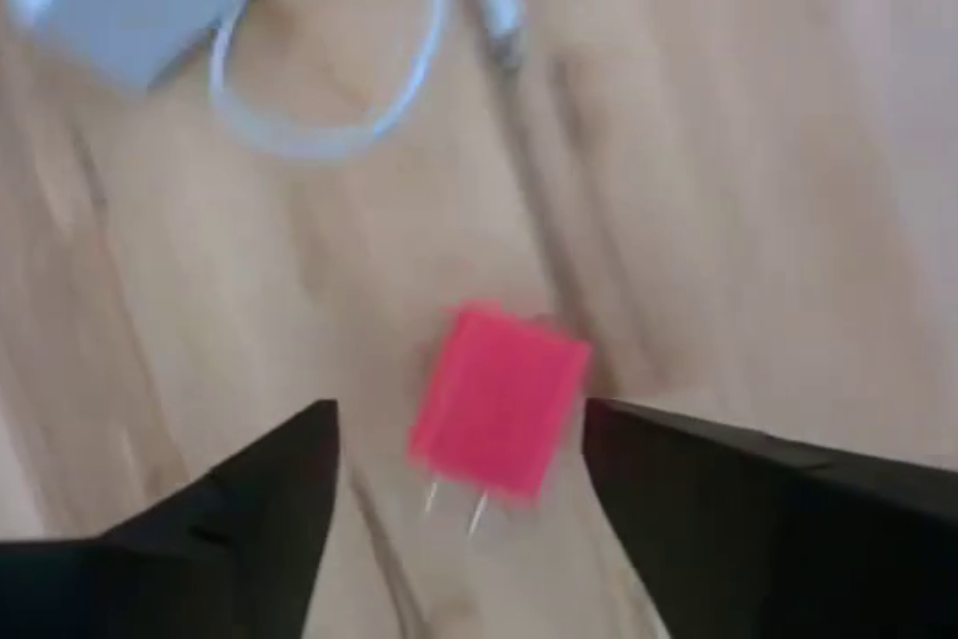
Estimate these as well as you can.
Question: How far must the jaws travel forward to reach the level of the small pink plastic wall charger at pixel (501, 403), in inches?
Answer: 0.9 inches.

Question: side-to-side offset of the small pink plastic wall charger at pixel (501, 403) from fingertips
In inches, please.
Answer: 0.5 inches to the right.

